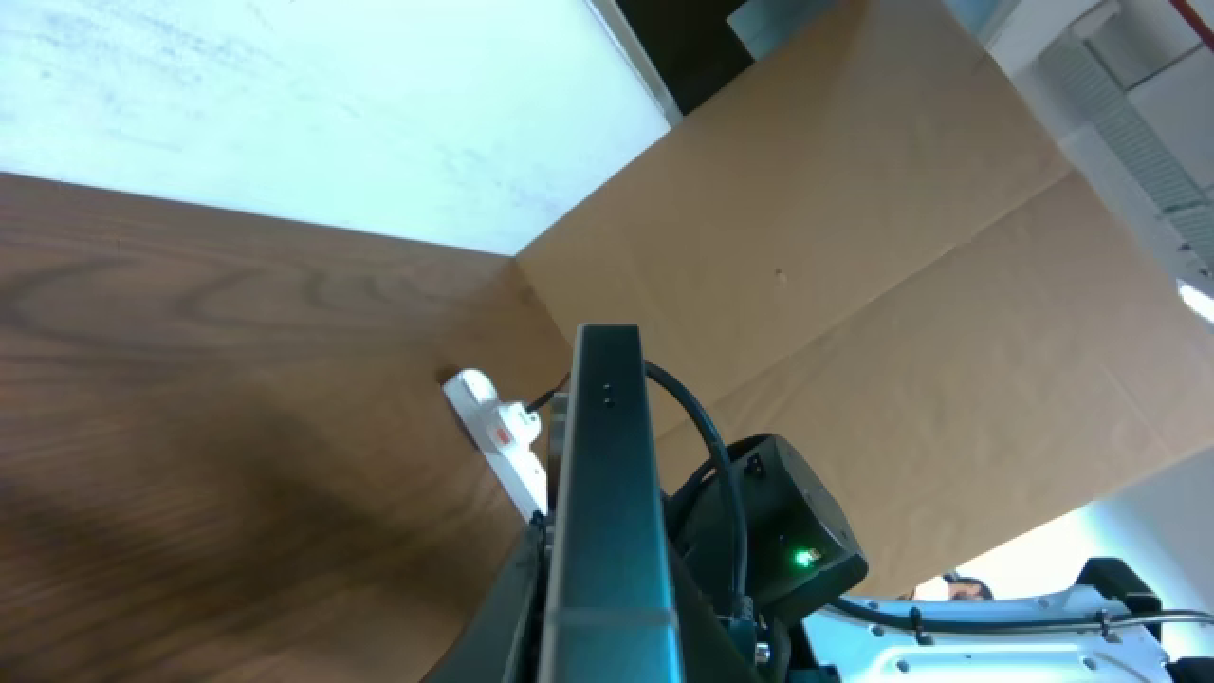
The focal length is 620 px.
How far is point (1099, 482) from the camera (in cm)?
83.1
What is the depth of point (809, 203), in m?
0.952
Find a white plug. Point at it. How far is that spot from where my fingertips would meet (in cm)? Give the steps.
Where the fingertips would meet: at (606, 560), depth ≈ 9.5 cm
White plug: at (503, 427), depth ≈ 65.0 cm
Forward = object depth - fingertip depth = 65.0 - 9.5 = 55.5 cm
Right of the fingertips ≈ -11.4 cm
Down from the fingertips ≈ 5.6 cm
Total distance = sqrt(forward^2 + right^2 + down^2) = sqrt(55.5^2 + (-11.4)^2 + 5.6^2) = 56.9 cm
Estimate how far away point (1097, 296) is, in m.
0.827
